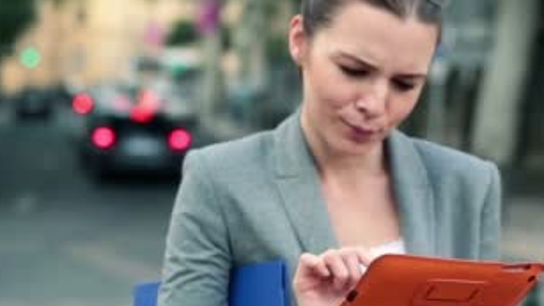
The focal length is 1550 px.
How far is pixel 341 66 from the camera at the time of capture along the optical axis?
88.8 inches

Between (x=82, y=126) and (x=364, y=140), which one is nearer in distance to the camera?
(x=364, y=140)

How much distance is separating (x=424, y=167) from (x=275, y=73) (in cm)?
6615

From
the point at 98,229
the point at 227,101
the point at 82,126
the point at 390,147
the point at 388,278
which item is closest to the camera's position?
the point at 388,278

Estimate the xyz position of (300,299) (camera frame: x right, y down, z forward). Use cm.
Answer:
(4, 20, 213)

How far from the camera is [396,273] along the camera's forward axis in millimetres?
2056

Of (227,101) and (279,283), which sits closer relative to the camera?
(279,283)

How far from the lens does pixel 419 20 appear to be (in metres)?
2.24

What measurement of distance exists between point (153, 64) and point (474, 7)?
170 feet

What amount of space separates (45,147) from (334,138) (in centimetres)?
3951

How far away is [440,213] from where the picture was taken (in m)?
2.43

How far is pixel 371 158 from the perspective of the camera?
241cm

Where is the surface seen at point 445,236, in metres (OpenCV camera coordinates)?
(0.27, 0.13, 2.43)

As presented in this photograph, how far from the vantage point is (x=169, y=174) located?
2728cm

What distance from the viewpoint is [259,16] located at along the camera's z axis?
56860 mm

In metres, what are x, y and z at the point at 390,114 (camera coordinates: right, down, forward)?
(0.17, -0.06, 2.27)

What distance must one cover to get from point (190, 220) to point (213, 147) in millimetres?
145

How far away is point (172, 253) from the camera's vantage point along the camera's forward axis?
234cm

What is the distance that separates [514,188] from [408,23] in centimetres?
2657

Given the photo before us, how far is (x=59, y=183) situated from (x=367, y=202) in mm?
24591

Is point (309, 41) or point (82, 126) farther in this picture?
point (82, 126)

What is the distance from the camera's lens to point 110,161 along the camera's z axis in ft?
86.6

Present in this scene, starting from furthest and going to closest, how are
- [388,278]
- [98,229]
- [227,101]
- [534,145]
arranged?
1. [227,101]
2. [534,145]
3. [98,229]
4. [388,278]
